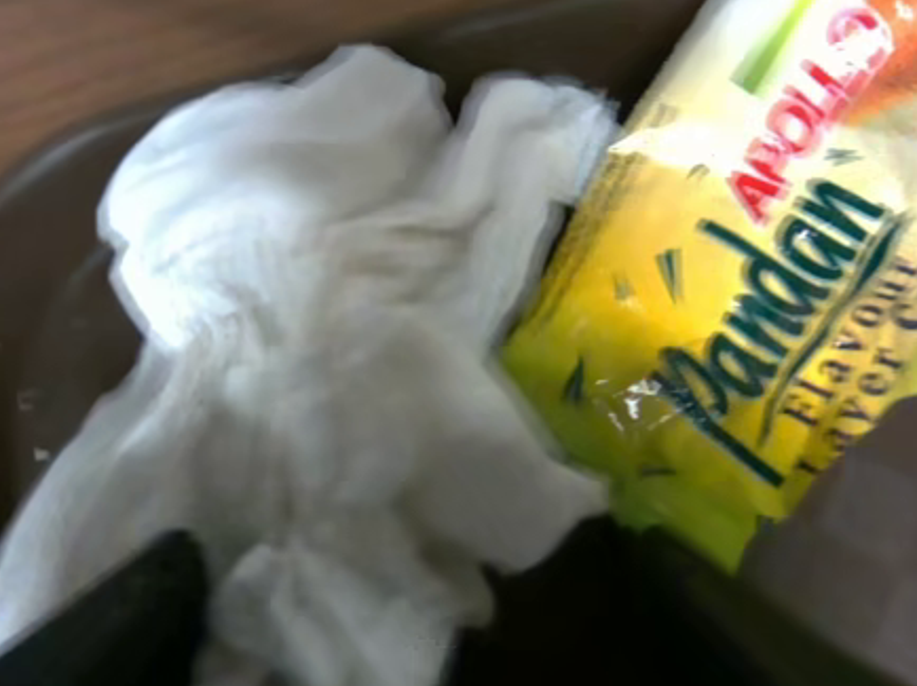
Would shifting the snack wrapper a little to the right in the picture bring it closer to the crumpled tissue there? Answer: no
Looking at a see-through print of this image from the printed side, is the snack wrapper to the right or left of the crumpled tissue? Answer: right
